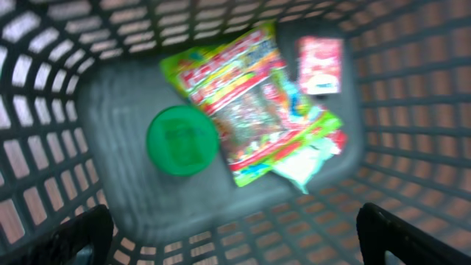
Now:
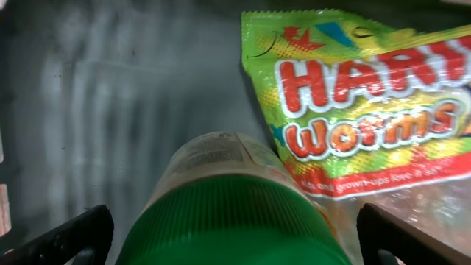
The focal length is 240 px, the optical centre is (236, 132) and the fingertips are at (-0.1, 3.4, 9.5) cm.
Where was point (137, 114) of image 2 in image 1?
[132, 116]
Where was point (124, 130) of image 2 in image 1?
[129, 125]
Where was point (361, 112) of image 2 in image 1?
[210, 79]
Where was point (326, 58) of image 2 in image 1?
[195, 66]
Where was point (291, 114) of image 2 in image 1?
[189, 90]
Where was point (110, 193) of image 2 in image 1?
[133, 157]
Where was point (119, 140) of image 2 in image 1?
[129, 130]
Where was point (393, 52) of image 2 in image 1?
[214, 56]
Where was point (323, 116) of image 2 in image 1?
[199, 85]
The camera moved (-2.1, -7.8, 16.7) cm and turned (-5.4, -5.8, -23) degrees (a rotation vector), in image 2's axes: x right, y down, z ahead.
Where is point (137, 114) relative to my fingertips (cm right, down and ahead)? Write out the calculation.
Same point in image 1: (132, 116)
Lens distortion: small
Without the rotation = (132, 116) rotated by (5.4, 5.8, 23) degrees = (176, 60)
Disparity in y = 60 − 114 = -54 px
Pixels from centre = 60 − 132 = -72 px
Depth = (focal length × move down − pixels from centre × move ahead) / disparity = (240 × (-7.8) − (-72) × 16.7) / (-54) = (-1872 − (-1202.4)) / (-54) = -669.6 / (-54) = 12.4 cm
Right of the camera = (x − centre x) × depth / focal length = (137 − 236) × 12.4 / 240 = -5.1 cm
Down from the camera = (y − centre y) × depth / focal length = (114 − 132) × 12.4 / 240 = -0.9 cm
From the fingertips = (right, down, depth) − fingertips = (-5.1, -0.9, 12.4) − (-0.1, 3.4, 9.5) = (-5.0, -4.3, 2.9) cm
Is that point where the fingertips would close? no
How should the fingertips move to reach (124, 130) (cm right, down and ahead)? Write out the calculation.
Same point in image 1: (129, 125)
Lens distortion: small
Without the rotation = (129, 125) rotated by (5.4, 5.8, 23) degrees = (170, 68)
Disparity in y = 68 − 130 = -62 px
Pixels from centre = 68 − 132 = -64 px
Depth = (focal length × move down − pixels from centre × move ahead) / disparity = (240 × (-7.8) − (-64) × 16.7) / (-62) = (-1872 − (-1068.8)) / (-62) = -803.2 / (-62) = 13.0 cm
Right of the camera = (x − centre x) × depth / focal length = (124 − 236) × 13.0 / 240 = -6.1 cm
Down from the camera = (y − centre y) × depth / focal length = (130 − 132) × 13.0 / 240 = -0.1 cm
From the fingertips = (right, down, depth) − fingertips = (-6.1, -0.1, 13.0) − (-0.1, 3.4, 9.5) = (-6.0, -3.5, 3.5) cm
Is that point where the fingertips would close? no
